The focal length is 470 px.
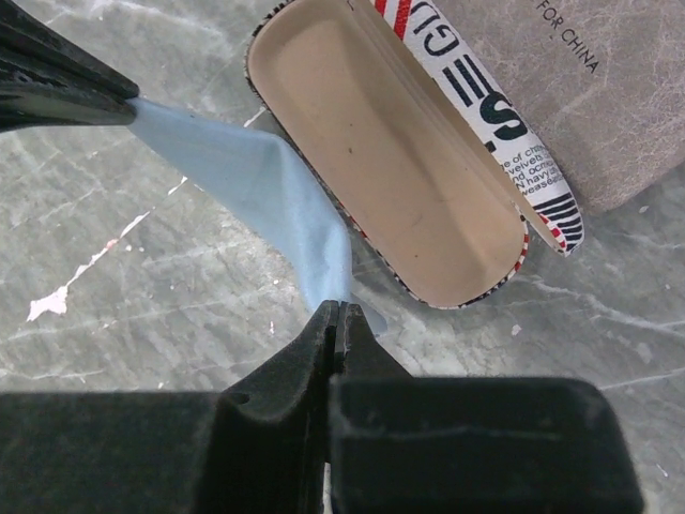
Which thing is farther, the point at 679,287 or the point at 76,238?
the point at 76,238

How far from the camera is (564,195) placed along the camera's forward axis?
0.135 meters

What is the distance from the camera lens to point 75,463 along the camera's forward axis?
0.102ft

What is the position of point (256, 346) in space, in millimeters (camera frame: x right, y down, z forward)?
(-46, 48, 253)

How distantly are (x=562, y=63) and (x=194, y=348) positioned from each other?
22.8 centimetres

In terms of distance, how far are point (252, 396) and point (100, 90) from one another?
0.113 metres

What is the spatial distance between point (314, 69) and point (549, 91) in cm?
11.5

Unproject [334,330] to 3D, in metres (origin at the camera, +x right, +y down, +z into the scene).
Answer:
(-0.002, 0.018, 0.114)

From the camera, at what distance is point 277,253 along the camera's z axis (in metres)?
0.245

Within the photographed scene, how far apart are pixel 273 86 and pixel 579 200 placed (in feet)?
0.488

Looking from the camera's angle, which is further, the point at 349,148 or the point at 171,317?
the point at 171,317

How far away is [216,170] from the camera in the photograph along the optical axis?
173mm

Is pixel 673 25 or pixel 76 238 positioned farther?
pixel 76 238

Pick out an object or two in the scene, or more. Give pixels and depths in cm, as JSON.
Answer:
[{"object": "cloth", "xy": [262, 177], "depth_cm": 17.2}]

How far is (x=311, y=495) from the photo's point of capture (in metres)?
0.067

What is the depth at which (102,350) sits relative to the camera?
0.284 meters

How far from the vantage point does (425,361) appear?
0.743ft

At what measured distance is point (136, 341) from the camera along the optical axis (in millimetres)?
276
